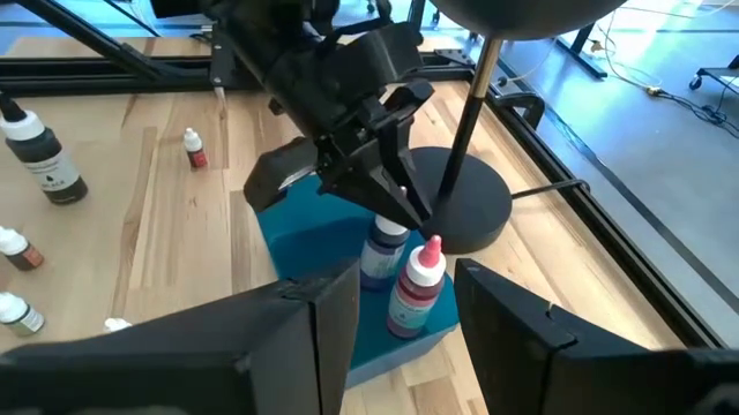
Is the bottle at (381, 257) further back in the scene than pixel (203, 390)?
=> yes
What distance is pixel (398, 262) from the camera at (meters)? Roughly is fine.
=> 0.35
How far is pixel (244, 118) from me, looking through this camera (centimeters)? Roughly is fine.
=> 52
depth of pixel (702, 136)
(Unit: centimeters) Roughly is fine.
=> 231
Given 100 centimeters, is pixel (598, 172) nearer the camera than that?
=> no
